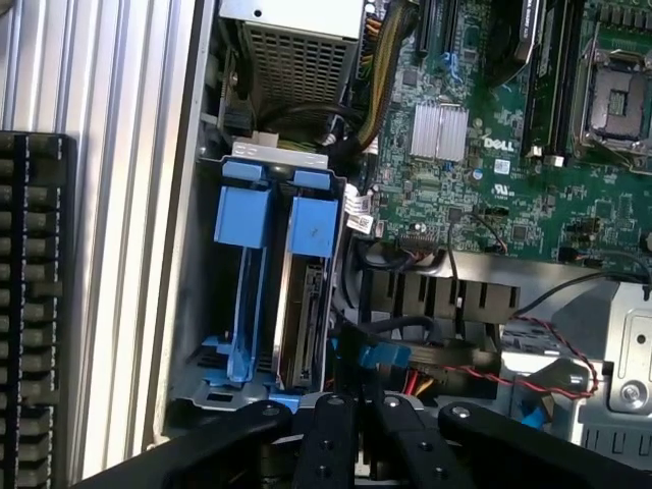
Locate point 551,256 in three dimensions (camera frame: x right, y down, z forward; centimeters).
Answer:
(19.5, 0.6, 34.3)

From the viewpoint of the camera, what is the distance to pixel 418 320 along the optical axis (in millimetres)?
256

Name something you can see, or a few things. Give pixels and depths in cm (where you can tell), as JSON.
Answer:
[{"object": "disk", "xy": [303, 327], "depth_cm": 19.6}, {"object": "black cable", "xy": [393, 327]}]

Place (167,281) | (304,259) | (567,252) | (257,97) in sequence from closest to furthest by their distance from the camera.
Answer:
(167,281) < (304,259) < (257,97) < (567,252)

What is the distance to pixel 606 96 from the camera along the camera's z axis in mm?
342

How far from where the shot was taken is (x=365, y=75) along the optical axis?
0.301m

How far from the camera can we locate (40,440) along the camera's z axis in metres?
0.307

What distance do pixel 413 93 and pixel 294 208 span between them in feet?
0.662

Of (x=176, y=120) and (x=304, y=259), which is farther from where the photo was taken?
(x=176, y=120)

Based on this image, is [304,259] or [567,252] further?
[567,252]

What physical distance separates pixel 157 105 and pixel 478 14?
0.925ft

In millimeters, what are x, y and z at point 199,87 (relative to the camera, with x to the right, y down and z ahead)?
(-54, -69, 170)

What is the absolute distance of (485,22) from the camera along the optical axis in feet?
1.097

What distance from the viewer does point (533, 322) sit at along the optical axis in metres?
0.357

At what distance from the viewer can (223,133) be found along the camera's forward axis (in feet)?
0.669

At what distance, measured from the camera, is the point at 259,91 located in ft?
0.786

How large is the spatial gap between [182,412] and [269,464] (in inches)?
4.24

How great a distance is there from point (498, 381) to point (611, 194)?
0.700 feet
